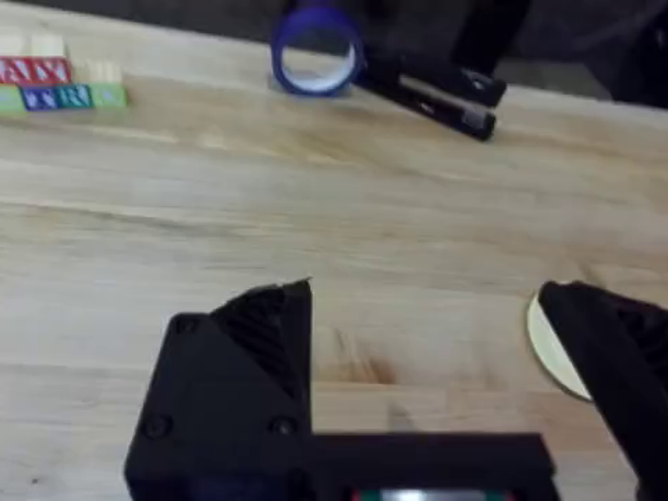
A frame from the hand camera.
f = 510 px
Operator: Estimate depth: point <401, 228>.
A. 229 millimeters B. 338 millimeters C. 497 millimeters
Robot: C.
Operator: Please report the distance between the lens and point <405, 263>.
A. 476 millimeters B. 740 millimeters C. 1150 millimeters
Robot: A.
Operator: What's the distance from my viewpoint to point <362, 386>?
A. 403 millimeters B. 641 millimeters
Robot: A.
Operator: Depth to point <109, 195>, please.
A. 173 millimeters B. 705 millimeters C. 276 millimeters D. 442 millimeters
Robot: D.
